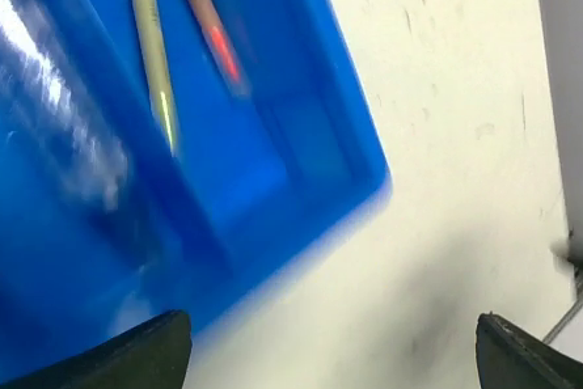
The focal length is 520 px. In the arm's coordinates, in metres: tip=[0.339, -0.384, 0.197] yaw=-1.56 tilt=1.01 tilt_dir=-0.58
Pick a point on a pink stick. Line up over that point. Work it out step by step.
Pink stick: at (206, 20)
Where the gripper would land: (132, 273)
Offset right in the picture ≈ 0.042 m
Offset up in the picture ≈ 0.139 m
Picture right, in the arm's axes = (cos(yaw), sin(yaw)) = (cos(-1.56), sin(-1.56)) = (0.011, -1.000)
Picture up, in the arm's axes = (-sin(yaw), cos(yaw)) = (1.000, 0.011)
Move = offset right * picture right + offset up * picture up = 0.042 * (0.011, -1.000) + 0.139 * (1.000, 0.011) = (0.139, -0.040) m
New position = tip + move = (0.339, -0.384) + (0.139, -0.040) = (0.478, -0.424) m
Distance to move = sqrt(0.139^2 + (-0.040)^2) = 0.145 m
Already lined up (within 0.02 m)? 0.145 >= 0.02, so no
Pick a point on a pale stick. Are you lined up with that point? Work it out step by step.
Pale stick: at (150, 53)
Where the gripper would land: (132, 273)
Offset right in the picture ≈ 0.010 m
Offset up in the picture ≈ 0.115 m
Picture right, in the arm's axes = (cos(yaw), sin(yaw)) = (cos(-1.56), sin(-1.56)) = (0.011, -1.000)
Picture up, in the arm's axes = (-sin(yaw), cos(yaw)) = (1.000, 0.011)
Move = offset right * picture right + offset up * picture up = 0.010 * (0.011, -1.000) + 0.115 * (1.000, 0.011) = (0.115, -0.009) m
New position = tip + move = (0.339, -0.384) + (0.115, -0.009) = (0.454, -0.393) m
Distance to move = sqrt(0.115^2 + (-0.009)^2) = 0.115 m
Lined up (within 0.02 m)? 0.115 >= 0.02, so no
